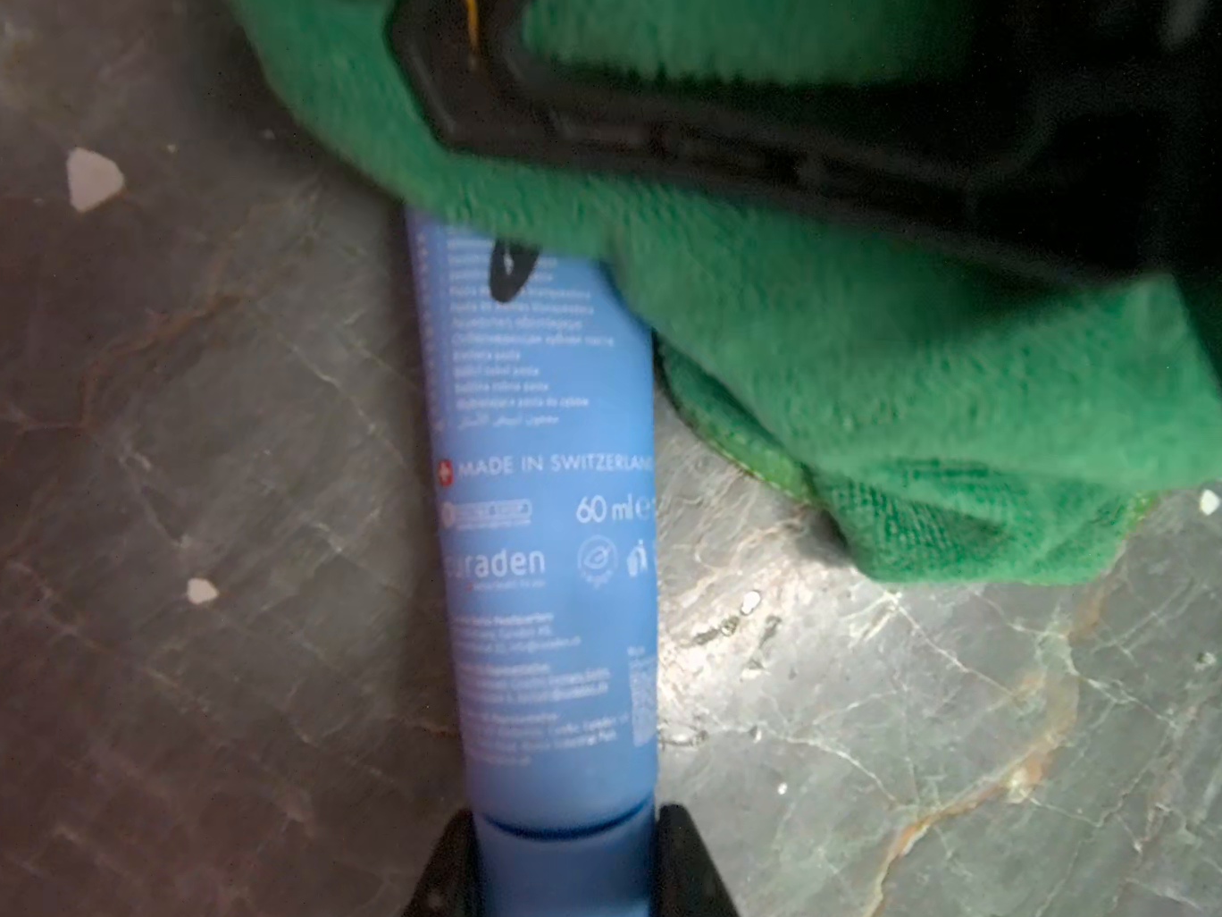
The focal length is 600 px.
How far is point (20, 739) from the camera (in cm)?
9.8
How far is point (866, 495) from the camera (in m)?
0.097
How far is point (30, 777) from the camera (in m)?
0.098
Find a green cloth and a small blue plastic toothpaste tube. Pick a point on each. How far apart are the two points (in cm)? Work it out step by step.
Green cloth: pixel (985, 412), depth ≈ 6.8 cm
Small blue plastic toothpaste tube: pixel (539, 364), depth ≈ 8.3 cm
Offset in the image plane ≈ 5.2 cm
Depth offset = 8.3 - 6.8 = 1.5 cm
Distance = sqrt(offset in the image plane^2 + depth offset^2) = sqrt(5.2^2 + 1.5^2) = 5.4 cm
